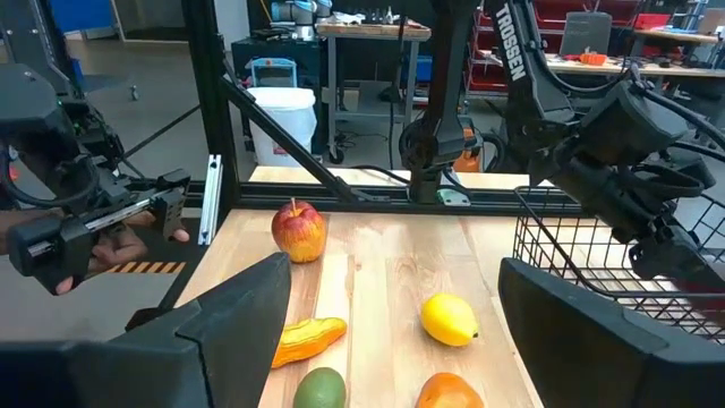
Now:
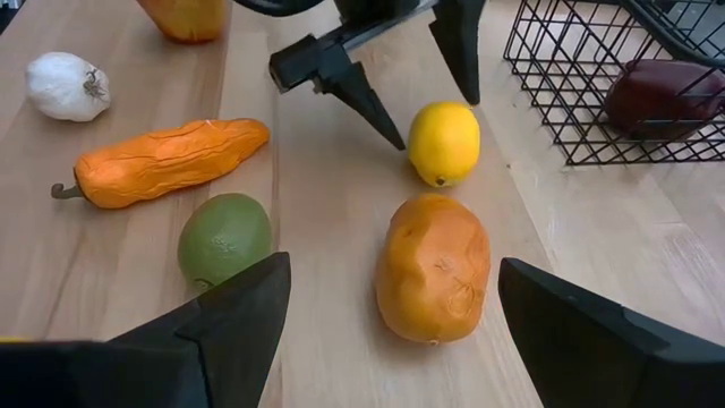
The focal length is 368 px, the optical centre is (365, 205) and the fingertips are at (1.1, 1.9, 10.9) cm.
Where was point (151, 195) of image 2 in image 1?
[277, 365]
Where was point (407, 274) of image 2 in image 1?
out of view
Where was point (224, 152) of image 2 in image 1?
[319, 339]
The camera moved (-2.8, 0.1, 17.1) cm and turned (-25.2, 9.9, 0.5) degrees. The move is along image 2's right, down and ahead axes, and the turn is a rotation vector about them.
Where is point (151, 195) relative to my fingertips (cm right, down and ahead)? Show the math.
In image 1: (277, 365)
Lens distortion: small
Without the rotation = (277, 365) rotated by (25.2, -9.9, -0.5) degrees = (217, 198)
Parallax in x = 217 - 151 = 66 px
Pixels from centre = 217 - 365 = -148 px
Depth = (focal length * move right - pixels from centre * move ahead) / parallax = (368 * (-2.8) - (-148) * 17.1) / 66 = (-1030.4 - (-2530.8)) / 66 = 1500.4 / 66 = 22.7 cm
Right of the camera ~ -13.4 cm
Down from the camera ~ -0.6 cm
From the fingertips = (right, down, depth) - fingertips = (-13.4, -0.6, 22.7) - (1.1, 1.9, 10.9) = (-14.5, -2.5, 11.8) cm
Between the fingers? no
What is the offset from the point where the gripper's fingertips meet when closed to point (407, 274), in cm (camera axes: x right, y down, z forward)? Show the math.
In image 1: out of view, so can't triangulate
Depth ~ 18.3 cm
Right of the camera = (x - centre x) * depth / focal length = (407 - 365) * 18.3 / 368 = 2.1 cm
Down from the camera = (y - centre y) * depth / focal length = (274 - 205) * 18.3 / 368 = 3.4 cm
From the fingertips = (right, down, depth) - fingertips = (2.1, 3.4, 18.3) - (1.1, 1.9, 10.9) = (1.0, 1.5, 7.4) cm
Between the fingers? no
